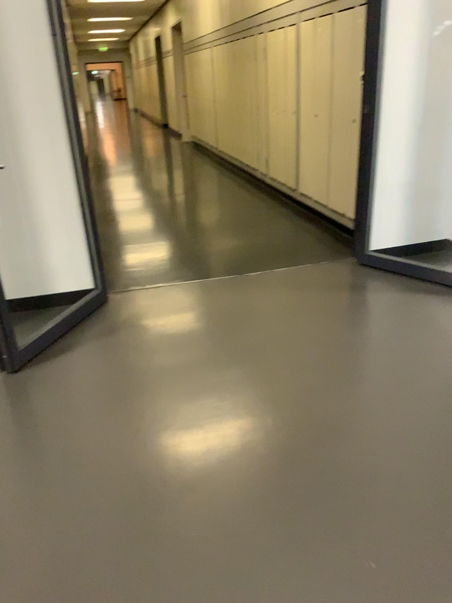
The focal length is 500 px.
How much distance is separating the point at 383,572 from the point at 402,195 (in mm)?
2896

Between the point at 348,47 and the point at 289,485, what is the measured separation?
3.42 metres

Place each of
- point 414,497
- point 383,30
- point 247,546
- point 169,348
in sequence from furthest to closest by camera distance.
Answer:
point 383,30 > point 169,348 > point 414,497 > point 247,546

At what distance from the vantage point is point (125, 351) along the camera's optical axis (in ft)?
9.17

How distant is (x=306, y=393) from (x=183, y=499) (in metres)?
0.81

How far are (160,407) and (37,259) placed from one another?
154cm

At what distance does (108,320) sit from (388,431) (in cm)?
182

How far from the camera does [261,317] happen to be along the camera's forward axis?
10.1 ft

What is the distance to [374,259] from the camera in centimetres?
379

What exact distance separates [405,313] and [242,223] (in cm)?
221

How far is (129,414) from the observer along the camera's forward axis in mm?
2260

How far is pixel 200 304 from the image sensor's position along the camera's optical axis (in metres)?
3.33

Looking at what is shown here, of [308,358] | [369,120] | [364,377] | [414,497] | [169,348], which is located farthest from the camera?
[369,120]

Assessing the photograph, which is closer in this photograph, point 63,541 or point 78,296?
point 63,541

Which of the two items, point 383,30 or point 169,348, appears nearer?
point 169,348

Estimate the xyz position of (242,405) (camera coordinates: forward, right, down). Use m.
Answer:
(2.29, 0.08, 0.50)

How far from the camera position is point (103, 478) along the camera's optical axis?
6.22 feet

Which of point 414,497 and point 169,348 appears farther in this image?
point 169,348

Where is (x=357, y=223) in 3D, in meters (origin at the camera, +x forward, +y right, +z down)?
(3.85, 1.02, -0.54)

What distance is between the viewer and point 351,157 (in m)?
4.13

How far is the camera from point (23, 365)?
8.74ft

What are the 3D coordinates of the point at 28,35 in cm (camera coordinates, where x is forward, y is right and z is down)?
(281, -110, -145)

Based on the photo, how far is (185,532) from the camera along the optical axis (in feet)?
5.44
